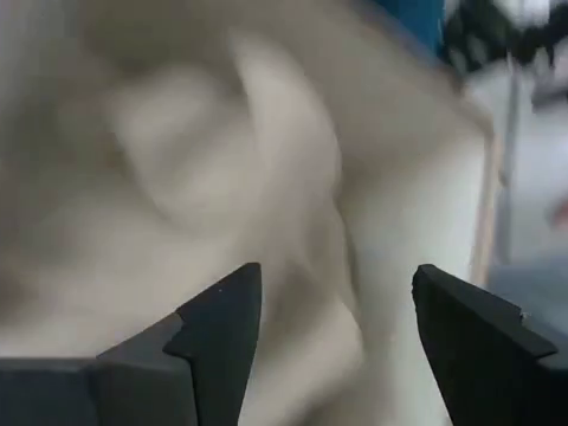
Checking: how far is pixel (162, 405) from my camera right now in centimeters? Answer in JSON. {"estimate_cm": 4.9}
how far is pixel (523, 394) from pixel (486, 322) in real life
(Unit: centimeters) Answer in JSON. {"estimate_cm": 1.3}
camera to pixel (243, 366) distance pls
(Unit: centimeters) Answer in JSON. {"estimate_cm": 8.6}
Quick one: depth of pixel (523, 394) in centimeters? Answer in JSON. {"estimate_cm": 5.8}
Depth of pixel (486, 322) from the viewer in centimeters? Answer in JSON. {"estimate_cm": 6.8}
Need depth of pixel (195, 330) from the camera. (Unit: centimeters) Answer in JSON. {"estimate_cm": 6.7}
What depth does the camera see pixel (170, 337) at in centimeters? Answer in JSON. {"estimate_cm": 6.5}
